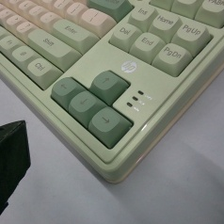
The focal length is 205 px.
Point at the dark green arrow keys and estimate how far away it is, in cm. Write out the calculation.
Location: (91, 101)
Edge pixels: (79, 121), (118, 76)
Span in pixels = sqrt((118 - 79)**2 + (121 - 76)**2) = 60 px
Real span ~ 3.6 cm
Depth = focal length * real span / span in pixels = 205 * 3.6 / 60 = 12.3 cm
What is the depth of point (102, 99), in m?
0.122
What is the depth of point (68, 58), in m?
0.143
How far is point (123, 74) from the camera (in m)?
0.129
